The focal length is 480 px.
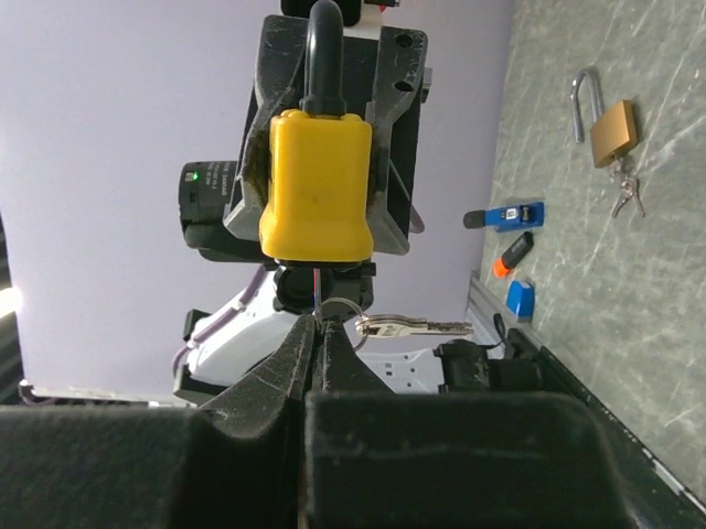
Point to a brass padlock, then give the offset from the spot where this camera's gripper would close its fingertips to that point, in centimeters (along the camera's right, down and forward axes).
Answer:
(613, 130), offset (26.7, -15.0, 32.6)

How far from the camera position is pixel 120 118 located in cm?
78.9

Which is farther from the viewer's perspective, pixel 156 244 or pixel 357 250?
pixel 156 244

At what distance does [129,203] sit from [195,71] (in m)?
0.262

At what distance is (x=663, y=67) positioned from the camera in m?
0.428

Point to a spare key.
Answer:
(417,326)

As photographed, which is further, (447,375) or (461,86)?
(461,86)

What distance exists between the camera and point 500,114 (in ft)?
2.623

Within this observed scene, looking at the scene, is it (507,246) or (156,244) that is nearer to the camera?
(507,246)

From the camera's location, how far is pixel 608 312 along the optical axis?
502 mm

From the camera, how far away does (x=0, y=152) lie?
0.817 meters

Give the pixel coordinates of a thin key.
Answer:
(319,292)

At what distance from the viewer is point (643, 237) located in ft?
1.479

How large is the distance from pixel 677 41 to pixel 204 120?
2.125 feet

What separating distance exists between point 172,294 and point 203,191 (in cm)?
67.5

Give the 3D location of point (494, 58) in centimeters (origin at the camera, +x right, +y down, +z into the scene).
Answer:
(22.9, -33.3, 77.5)

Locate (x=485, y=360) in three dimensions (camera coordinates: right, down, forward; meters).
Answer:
(0.170, 0.123, 0.616)

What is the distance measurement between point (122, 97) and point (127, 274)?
1.050 feet

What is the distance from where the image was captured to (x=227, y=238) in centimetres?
29.3

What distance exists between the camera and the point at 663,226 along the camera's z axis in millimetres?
426
